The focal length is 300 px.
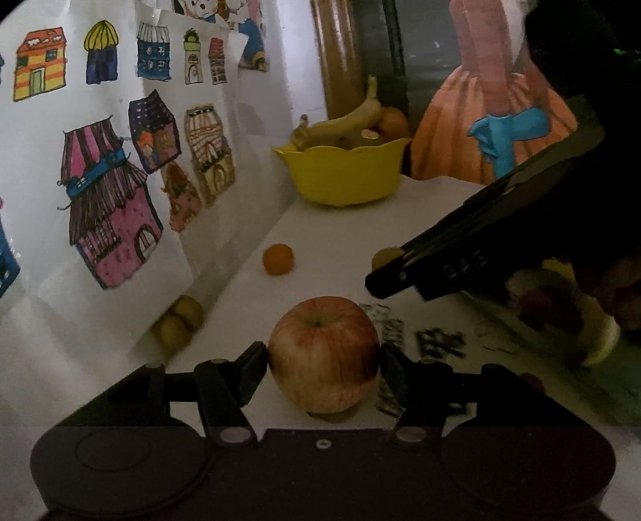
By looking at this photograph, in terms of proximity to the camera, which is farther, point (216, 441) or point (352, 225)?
point (352, 225)

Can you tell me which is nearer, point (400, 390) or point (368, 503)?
point (368, 503)

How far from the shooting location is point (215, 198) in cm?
28.7

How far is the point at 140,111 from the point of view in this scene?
17.4 centimetres

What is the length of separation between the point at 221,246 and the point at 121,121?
0.170 metres

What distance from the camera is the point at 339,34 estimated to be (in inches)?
16.56

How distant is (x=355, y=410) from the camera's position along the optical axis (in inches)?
6.62

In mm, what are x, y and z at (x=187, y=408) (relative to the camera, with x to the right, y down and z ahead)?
(-91, 89, 174)

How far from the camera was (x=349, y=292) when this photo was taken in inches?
10.71

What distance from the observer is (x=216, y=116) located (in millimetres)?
282

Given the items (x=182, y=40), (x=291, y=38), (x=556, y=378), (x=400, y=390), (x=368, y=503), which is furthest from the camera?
(x=291, y=38)

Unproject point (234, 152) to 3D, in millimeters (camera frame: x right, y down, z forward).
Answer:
(-105, -148, 325)

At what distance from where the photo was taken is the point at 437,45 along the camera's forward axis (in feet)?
1.799

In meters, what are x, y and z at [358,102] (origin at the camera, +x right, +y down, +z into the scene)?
(0.067, -0.329, 0.498)

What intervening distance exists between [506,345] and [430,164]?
2.213ft

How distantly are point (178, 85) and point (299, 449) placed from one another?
0.977ft

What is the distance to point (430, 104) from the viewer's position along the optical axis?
0.646 m

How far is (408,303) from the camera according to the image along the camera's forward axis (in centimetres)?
24.7

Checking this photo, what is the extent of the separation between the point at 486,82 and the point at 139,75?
2.562 feet

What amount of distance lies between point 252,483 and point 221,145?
32.7cm

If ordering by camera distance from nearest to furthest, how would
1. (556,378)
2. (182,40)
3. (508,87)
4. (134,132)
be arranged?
(556,378) → (134,132) → (182,40) → (508,87)

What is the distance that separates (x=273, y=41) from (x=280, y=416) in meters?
0.570

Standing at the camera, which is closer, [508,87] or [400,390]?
[400,390]
